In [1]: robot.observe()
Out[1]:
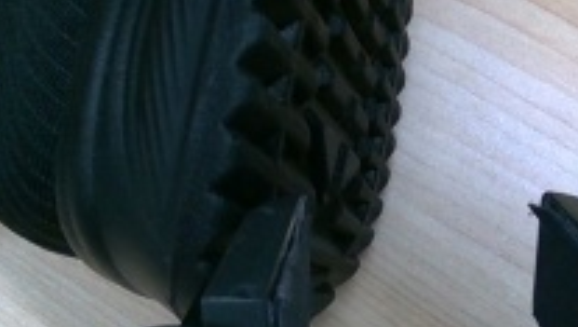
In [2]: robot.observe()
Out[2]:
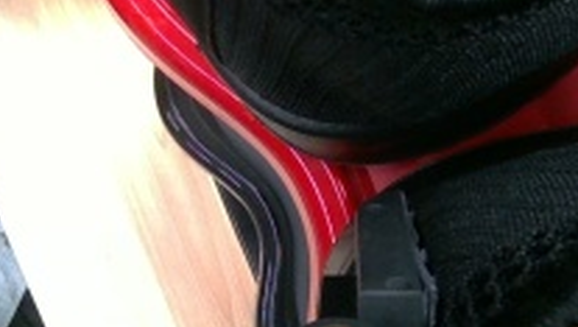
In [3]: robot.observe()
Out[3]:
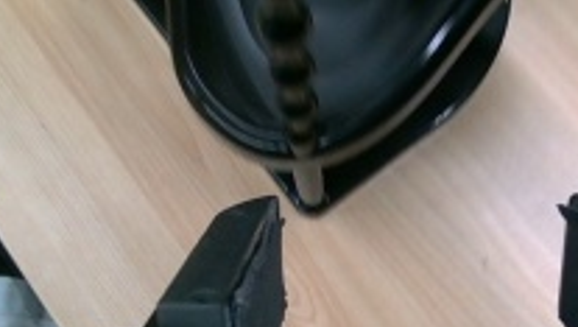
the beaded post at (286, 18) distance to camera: 18.8 centimeters.
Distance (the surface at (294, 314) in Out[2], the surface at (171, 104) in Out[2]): 14.6 centimeters.
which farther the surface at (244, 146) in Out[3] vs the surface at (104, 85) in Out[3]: The surface at (104, 85) in Out[3].
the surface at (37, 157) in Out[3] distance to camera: 39.4 centimeters.
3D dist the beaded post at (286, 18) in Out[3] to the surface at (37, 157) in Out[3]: 25.8 centimeters.
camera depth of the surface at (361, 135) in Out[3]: 26.6 centimeters.
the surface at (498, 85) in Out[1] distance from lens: 17.6 centimeters.
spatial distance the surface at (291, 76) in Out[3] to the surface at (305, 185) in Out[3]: 11.4 centimeters.
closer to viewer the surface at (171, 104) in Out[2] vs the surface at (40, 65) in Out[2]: The surface at (171, 104) in Out[2].
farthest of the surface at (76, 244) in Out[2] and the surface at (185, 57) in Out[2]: The surface at (76, 244) in Out[2].
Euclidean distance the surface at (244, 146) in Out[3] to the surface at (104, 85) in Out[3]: 16.2 centimeters.
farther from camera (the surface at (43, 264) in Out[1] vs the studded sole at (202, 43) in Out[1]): The surface at (43, 264) in Out[1].
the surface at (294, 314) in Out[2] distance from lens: 36.8 centimeters.
